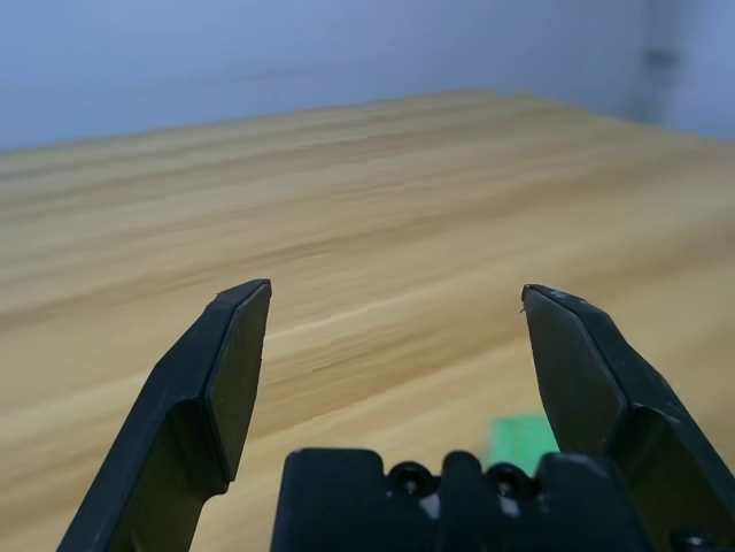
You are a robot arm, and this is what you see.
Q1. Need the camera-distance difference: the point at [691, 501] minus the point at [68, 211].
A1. -48.6cm

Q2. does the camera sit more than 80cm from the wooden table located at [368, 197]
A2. no

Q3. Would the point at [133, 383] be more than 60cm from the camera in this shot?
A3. no

